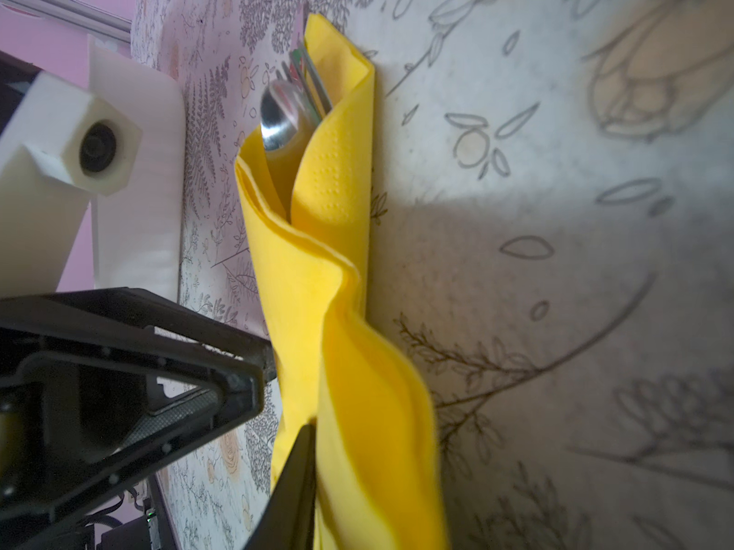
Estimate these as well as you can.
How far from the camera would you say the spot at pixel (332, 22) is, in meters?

0.101 meters, roughly.

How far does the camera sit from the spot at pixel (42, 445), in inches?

Roughly 3.2 inches from the viewpoint.

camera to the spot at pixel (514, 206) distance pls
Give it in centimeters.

6.4 centimeters or so.

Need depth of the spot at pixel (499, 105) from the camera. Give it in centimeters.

It's about 6.5 centimeters away.

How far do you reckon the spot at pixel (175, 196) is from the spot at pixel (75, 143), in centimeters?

approx 17.2 centimeters

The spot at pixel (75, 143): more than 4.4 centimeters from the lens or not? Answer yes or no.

yes

